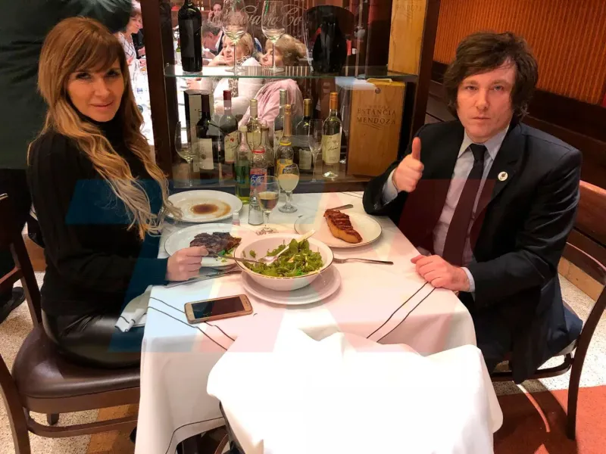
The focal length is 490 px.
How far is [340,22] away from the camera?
174 cm

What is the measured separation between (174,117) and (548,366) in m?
1.77

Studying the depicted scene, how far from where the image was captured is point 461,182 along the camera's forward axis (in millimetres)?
1492

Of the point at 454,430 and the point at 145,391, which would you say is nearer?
the point at 454,430

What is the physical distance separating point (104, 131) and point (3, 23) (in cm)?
91

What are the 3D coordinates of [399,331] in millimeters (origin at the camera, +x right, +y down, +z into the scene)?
(215, 234, 1096)

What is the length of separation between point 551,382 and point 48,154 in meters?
1.98

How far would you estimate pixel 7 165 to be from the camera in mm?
1947

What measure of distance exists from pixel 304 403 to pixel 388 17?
4.72 feet

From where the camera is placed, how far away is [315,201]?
165 centimetres

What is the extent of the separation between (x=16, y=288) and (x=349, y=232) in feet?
6.22

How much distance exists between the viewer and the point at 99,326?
4.15 ft

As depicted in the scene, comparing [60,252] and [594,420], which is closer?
[60,252]

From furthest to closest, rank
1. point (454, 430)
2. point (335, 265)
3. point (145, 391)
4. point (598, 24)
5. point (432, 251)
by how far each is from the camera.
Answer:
1. point (598, 24)
2. point (432, 251)
3. point (335, 265)
4. point (145, 391)
5. point (454, 430)

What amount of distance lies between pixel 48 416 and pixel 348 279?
1.19 metres

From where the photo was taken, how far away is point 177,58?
165 cm

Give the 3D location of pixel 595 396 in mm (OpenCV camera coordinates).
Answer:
(1143, 661, 1918)

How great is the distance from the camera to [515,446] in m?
1.68

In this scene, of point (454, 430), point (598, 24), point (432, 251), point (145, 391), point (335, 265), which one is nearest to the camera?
point (454, 430)

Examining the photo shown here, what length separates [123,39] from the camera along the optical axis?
1905 mm

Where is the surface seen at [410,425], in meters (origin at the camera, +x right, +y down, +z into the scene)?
(0.18, 0.33, 0.81)

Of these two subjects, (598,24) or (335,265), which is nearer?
(335,265)

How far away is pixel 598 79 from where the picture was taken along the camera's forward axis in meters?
2.57
